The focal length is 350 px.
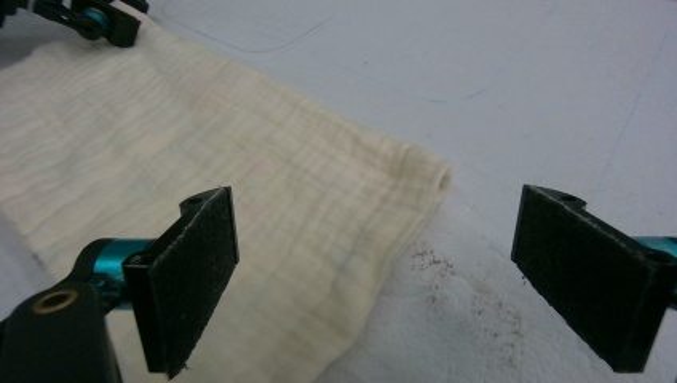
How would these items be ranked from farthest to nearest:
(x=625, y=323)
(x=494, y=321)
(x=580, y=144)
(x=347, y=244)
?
(x=580, y=144)
(x=347, y=244)
(x=494, y=321)
(x=625, y=323)

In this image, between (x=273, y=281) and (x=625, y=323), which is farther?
(x=273, y=281)

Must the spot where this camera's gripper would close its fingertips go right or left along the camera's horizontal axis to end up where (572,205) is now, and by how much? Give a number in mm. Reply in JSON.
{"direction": "right", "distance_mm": 46}

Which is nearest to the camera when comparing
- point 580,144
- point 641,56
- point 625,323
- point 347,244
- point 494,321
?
point 625,323

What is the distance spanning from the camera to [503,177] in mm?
164

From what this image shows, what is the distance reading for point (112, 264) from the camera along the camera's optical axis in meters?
0.07

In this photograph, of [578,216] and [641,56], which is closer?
[578,216]

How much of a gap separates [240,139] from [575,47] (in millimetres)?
221

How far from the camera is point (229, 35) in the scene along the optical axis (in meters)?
0.26

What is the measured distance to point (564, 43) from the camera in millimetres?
227

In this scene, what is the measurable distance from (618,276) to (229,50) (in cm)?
25.3

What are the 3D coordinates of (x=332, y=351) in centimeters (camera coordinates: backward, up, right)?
(-12.3, -5.7, -0.2)

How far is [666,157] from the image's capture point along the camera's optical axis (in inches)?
6.52

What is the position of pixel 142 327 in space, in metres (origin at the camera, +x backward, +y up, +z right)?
(-0.062, -0.025, -0.035)

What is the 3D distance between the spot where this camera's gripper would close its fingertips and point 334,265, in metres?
0.04

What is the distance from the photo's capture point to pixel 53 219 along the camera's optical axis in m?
0.17

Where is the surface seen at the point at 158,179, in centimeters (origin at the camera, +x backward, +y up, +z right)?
(-17.7, 0.6, -9.2)

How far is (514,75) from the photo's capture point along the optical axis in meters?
0.21

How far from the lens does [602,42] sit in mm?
225

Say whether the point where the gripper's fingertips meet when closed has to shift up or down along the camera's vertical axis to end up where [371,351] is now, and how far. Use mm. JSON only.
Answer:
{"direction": "down", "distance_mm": 50}

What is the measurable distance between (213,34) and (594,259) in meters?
0.28

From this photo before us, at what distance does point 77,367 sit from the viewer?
42mm

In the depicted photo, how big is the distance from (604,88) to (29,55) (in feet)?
1.30

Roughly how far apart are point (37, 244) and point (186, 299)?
138 millimetres

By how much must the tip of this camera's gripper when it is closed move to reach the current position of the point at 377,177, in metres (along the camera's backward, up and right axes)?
(-0.056, 0.013, 0.010)

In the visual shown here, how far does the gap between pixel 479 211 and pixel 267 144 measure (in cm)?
11.2
